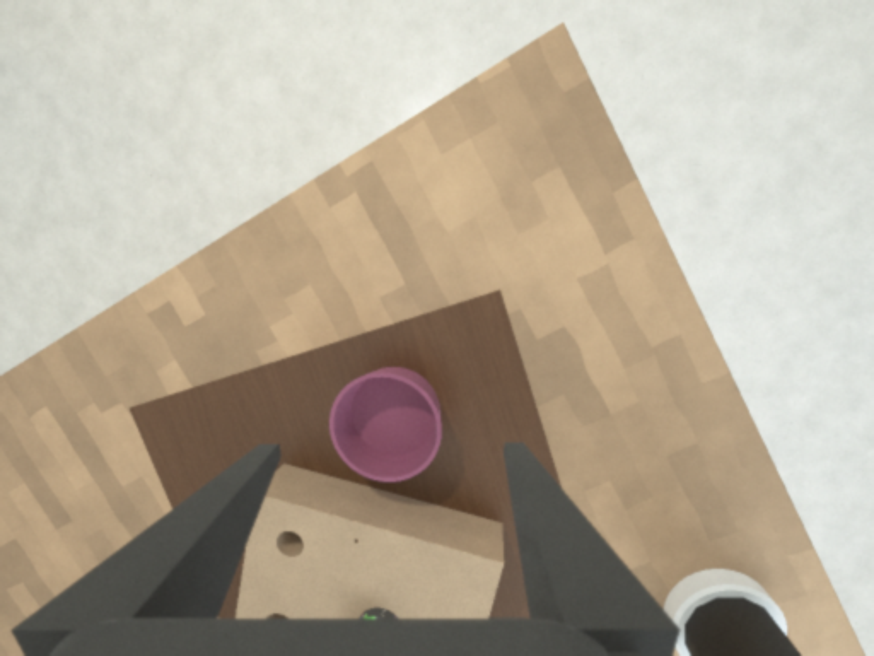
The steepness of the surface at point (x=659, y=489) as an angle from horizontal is 0 deg.
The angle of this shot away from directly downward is 12 deg.
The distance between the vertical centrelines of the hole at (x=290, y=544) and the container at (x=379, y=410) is 0.129 m.
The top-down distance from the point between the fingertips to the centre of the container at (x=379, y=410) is 0.089 m.
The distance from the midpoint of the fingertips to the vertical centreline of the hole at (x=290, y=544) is 0.218 m.
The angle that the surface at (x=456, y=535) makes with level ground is 90 deg.
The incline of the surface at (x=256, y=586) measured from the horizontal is 0 deg.
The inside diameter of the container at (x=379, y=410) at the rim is 0.085 m.
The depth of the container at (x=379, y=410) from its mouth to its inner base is 0.032 m.
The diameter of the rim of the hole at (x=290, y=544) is 0.024 m.
